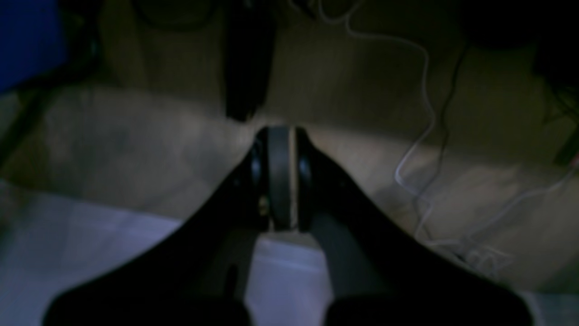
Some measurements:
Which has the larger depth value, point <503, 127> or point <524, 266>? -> point <524, 266>
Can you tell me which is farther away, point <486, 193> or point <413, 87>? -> point <486, 193>
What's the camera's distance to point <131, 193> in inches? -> 37.3 in
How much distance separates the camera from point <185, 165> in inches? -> 33.4 in
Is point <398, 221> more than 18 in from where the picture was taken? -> yes
